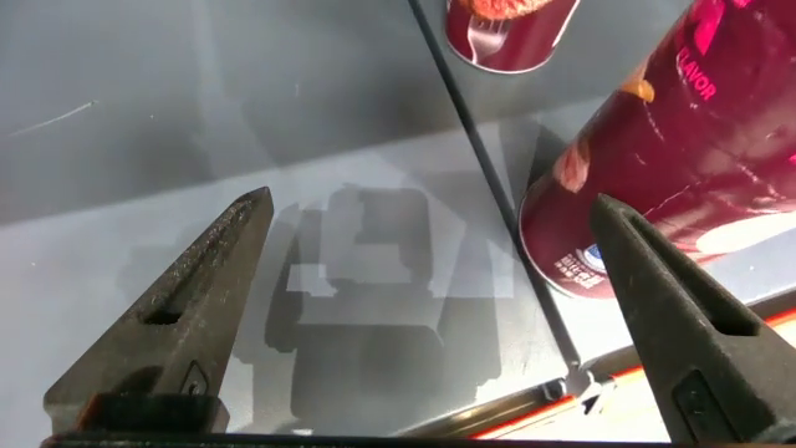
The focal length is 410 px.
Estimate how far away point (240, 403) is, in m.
0.159
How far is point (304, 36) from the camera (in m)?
0.219
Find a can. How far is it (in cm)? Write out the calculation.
Location: (506, 45)
Opposite edges: (447, 36), (561, 36)
Size in the image = 561 - 447 = 114 px
Physical size ~ 5.9 cm
Depth = focal length * physical size / size in the image = 410 * 5.9 / 114 = 21.2 cm
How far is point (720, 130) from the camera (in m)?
0.092
